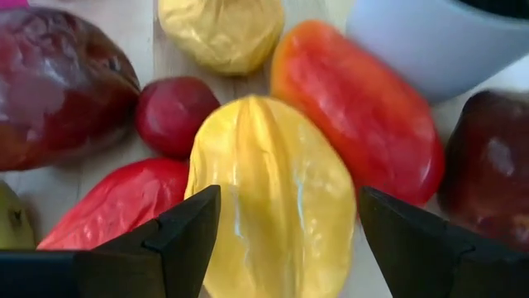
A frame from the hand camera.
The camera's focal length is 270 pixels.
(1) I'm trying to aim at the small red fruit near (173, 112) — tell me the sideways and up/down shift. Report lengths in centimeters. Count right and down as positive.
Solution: [-5.5, -2.7]
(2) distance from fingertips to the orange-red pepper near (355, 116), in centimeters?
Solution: 4.9
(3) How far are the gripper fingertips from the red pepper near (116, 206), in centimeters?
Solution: 7.3
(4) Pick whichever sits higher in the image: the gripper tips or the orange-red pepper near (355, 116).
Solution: the orange-red pepper near (355, 116)
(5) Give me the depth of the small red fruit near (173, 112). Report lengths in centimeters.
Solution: 13.1
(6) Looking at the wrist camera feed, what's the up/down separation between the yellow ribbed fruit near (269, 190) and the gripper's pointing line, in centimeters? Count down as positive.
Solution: -0.5
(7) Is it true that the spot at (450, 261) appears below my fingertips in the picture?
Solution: yes
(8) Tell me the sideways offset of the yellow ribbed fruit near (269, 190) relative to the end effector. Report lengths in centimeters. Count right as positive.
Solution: -0.9
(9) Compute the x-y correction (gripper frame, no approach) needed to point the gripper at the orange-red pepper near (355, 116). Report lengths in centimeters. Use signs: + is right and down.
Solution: [3.2, -2.7]
